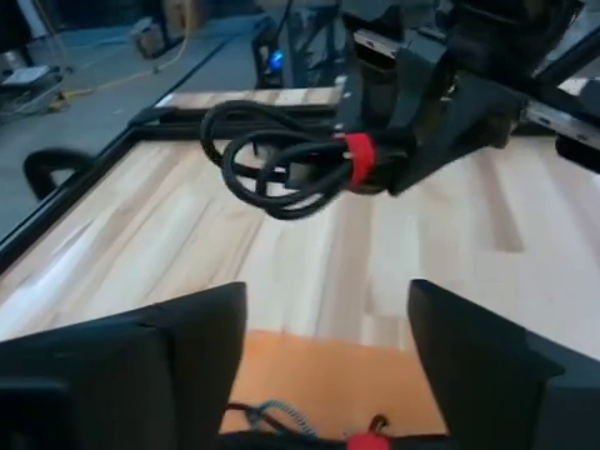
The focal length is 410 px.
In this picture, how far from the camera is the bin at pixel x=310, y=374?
27.4 centimeters

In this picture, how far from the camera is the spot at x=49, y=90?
365.5 centimeters

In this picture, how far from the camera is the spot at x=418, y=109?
23.7 centimeters

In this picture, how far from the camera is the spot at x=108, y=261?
39.8 centimeters

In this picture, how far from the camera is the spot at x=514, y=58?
21.8 centimeters

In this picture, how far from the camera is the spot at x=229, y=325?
8.6 centimeters

